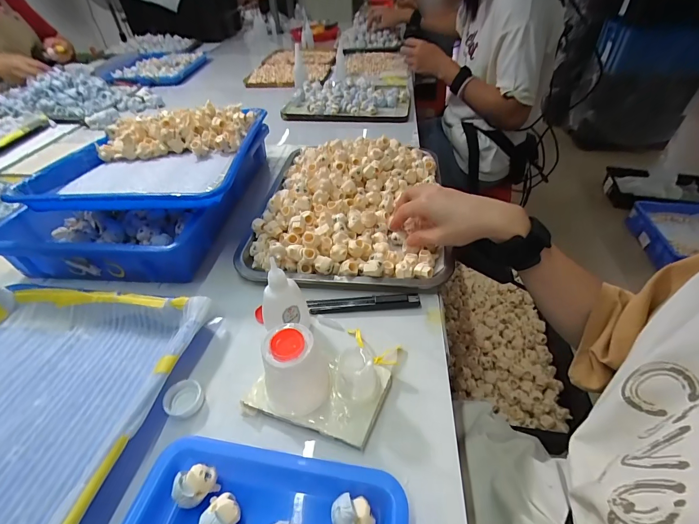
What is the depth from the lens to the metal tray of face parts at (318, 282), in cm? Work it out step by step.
Edge pixels: (275, 176), (441, 286)
Actual span across the line of sight ~ 27.8 cm
Apparent span = sqrt((441 - 275)**2 + (286 - 176)**2) = 199 px
Focal length ~ 340 px
Distance = focal length * actual span / apparent span = 340 * 27.8 / 199 = 47.5 cm
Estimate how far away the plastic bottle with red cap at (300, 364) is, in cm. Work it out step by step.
Edge pixels: (295, 324), (295, 416)
Actual span across the line of sight ~ 7.4 cm
Apparent span = 416 - 324 = 92 px
Distance = focal length * actual span / apparent span = 340 * 7.4 / 92 = 27.3 cm
